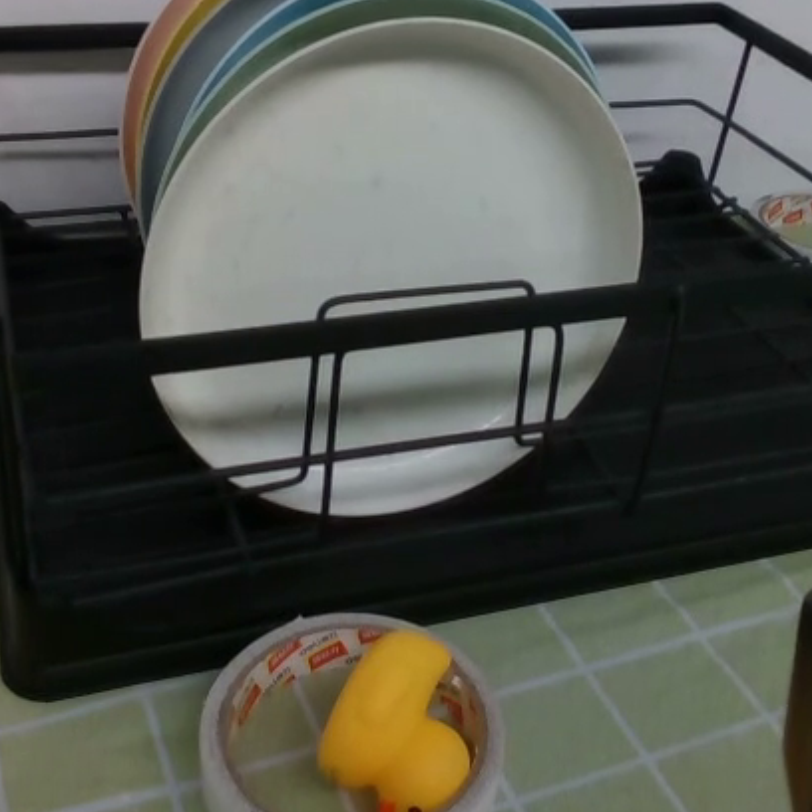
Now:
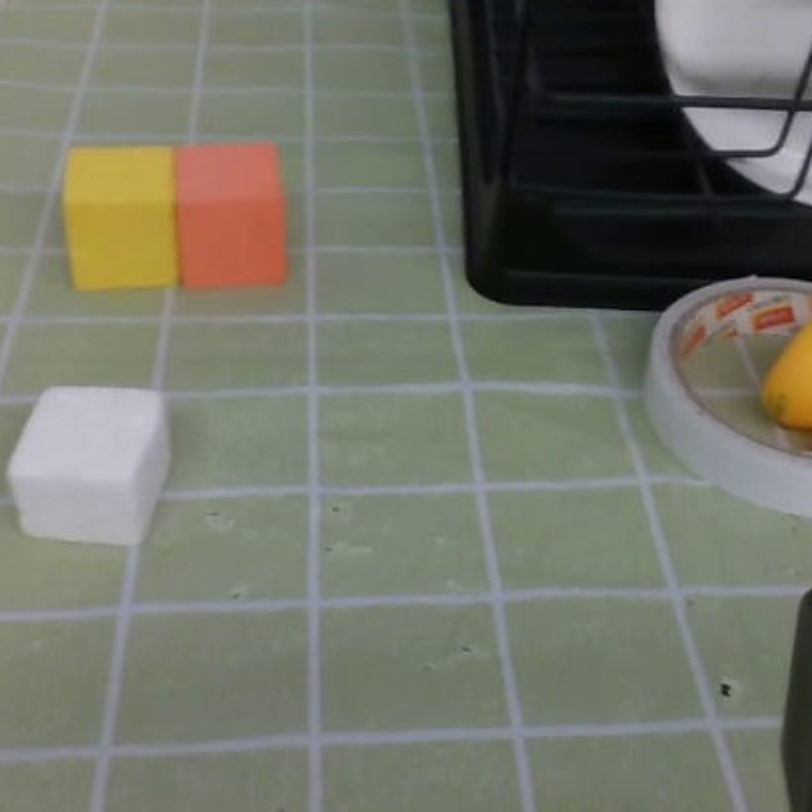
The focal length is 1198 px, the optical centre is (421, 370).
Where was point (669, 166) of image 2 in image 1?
[206, 503]
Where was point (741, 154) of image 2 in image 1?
[269, 487]
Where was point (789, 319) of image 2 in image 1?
[342, 652]
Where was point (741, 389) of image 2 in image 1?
[301, 748]
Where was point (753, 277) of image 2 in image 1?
[299, 619]
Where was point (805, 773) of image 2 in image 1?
on the gripper
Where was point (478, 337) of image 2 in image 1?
[18, 755]
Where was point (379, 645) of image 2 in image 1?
out of view
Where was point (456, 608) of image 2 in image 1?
out of view
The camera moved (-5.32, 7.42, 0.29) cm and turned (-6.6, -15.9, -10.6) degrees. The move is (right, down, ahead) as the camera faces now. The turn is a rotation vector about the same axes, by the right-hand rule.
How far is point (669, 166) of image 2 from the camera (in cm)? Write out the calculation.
Match in image 1: (206, 503)
Lens distortion: small
With the camera's turn undone = (206, 503) rotated by (6.6, 15.9, 10.6) degrees = (532, 353)
Parallax in y = 353 − 166 = 187 px
Pixels from centre = 353 − 370 = -17 px
Depth = (focal length × move down − pixels from centre × move ahead) / parallax = (1198 × 7.42 − (-17) × 0.29) / 187 = (8889.16 − (-4.93)) / 187 = 8894.09 / 187 = 47.6 cm
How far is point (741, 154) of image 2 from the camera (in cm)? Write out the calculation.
Match in image 1: (269, 487)
Lens distortion: small
With the camera's turn undone = (269, 487) rotated by (6.6, 15.9, 10.6) degrees = (596, 350)
Parallax in y = 350 − 154 = 196 px
Pixels from centre = 350 − 370 = -20 px
Depth = (focal length × move down − pixels from centre × move ahead) / parallax = (1198 × 7.42 − (-20) × 0.29) / 196 = (8889.16 − (-5.8)) / 196 = 8894.96 / 196 = 45.4 cm
